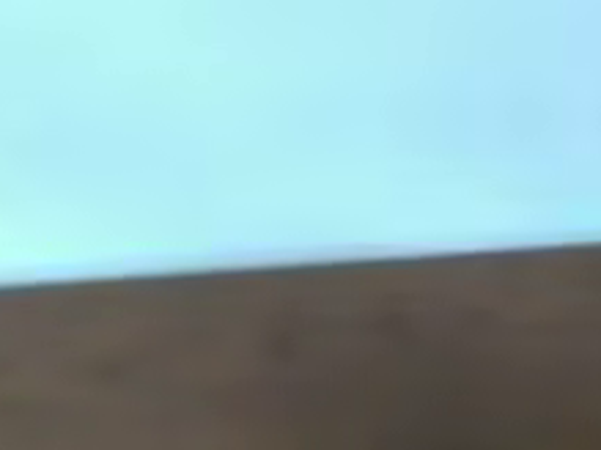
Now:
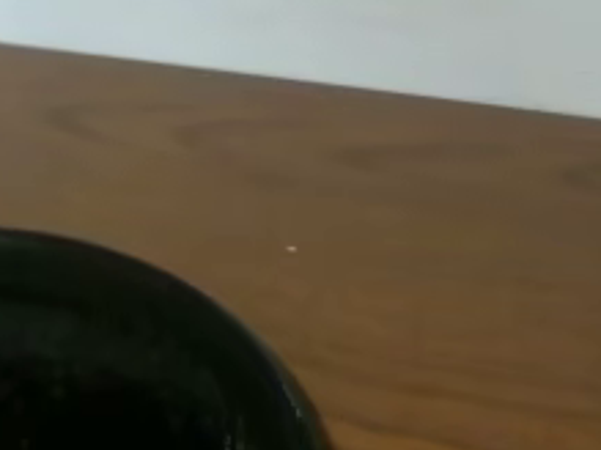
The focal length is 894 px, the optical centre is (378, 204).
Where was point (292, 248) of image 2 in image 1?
out of view
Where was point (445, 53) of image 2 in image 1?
[155, 252]
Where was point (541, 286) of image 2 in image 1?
out of view
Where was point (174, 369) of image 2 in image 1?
out of view
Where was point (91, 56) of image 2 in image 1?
out of view
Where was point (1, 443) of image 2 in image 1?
out of view
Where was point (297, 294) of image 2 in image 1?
out of view
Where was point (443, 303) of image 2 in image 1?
out of view
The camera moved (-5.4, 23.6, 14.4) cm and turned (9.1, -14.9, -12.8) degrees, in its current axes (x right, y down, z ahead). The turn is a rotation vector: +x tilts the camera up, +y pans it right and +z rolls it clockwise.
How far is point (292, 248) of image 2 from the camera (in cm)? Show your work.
Match in image 1: out of view, so can't triangulate
Depth: about 45.2 cm
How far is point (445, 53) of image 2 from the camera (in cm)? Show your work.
Match in image 1: (155, 252)
Lens distortion: small
With the camera's turn undone = (155, 252) rotated by (-9.1, 14.9, 12.8) degrees = (368, 368)
Disparity in y = 368 - 53 = 315 px
Pixels from centre = 368 - 204 = 164 px
Depth = (focal length * move down - pixels from centre * move ahead) / disparity = (894 * 23.6 - 164 * 14.4) / 315 = (21098.4 - 2361.6) / 315 = 18736.8 / 315 = 59.5 cm
